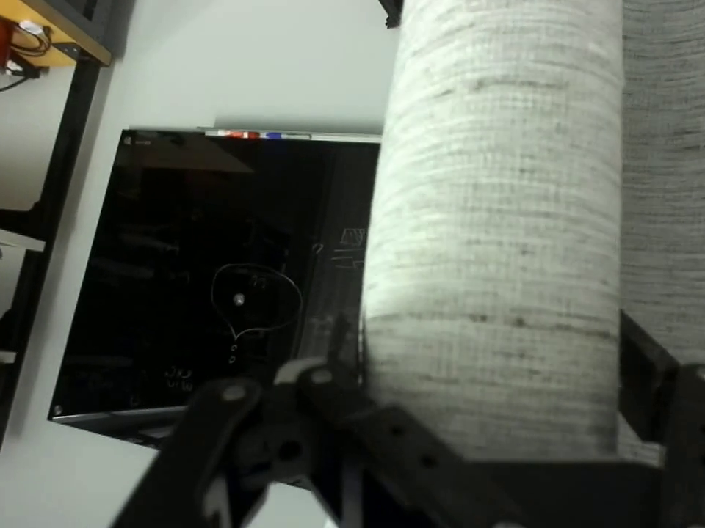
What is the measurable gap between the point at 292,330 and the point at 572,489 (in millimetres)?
1406

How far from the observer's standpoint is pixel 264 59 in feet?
5.80

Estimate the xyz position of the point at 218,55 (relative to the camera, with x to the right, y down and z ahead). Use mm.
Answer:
(-452, -707, 1842)

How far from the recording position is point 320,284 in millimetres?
1479

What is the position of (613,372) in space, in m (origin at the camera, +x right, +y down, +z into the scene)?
(0.063, 0.026, 0.127)

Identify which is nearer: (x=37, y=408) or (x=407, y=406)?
(x=407, y=406)

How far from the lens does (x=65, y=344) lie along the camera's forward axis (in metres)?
1.75

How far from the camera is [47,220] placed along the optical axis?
1.84 metres

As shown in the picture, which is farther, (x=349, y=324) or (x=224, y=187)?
(x=224, y=187)

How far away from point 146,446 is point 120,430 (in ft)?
0.30

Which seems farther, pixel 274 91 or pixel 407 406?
pixel 274 91

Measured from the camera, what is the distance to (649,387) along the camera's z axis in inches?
5.02

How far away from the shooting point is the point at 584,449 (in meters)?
0.12

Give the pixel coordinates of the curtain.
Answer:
[495, 235]

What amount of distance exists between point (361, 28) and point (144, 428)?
1.35 metres

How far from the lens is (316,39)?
1.72 m

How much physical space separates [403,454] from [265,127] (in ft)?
5.58

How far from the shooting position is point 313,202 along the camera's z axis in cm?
154.6
